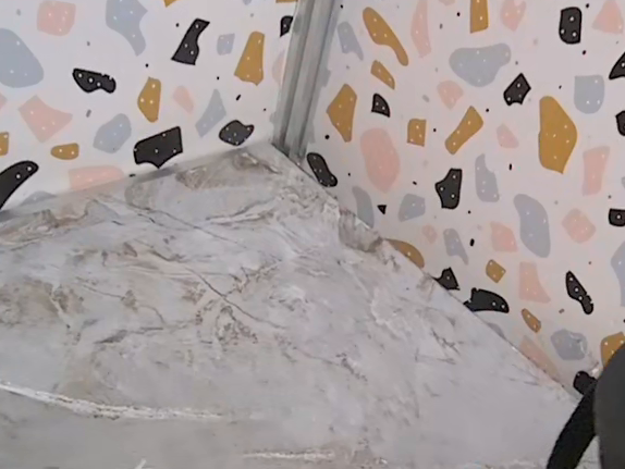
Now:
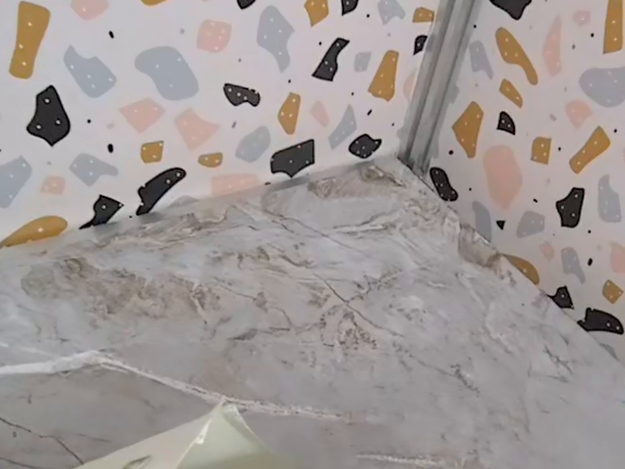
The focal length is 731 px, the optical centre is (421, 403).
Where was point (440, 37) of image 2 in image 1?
[307, 18]
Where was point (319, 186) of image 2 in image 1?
[189, 176]
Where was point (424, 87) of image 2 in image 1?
[293, 70]
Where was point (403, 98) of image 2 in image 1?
[273, 82]
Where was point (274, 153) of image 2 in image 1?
[137, 143]
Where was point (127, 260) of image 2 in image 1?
out of view
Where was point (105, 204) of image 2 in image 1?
out of view
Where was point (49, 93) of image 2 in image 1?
out of view
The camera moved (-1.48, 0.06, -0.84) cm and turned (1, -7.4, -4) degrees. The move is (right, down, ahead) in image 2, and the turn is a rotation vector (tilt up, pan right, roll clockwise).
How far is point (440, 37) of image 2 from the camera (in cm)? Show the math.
In image 1: (307, 18)
Lens distortion: small, but non-square pixels can throw off triangulation
Depth ~ 77.3 cm
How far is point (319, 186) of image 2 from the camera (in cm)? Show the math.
In image 1: (189, 176)
Lens distortion: small, but non-square pixels can throw off triangulation
Depth ~ 73.8 cm
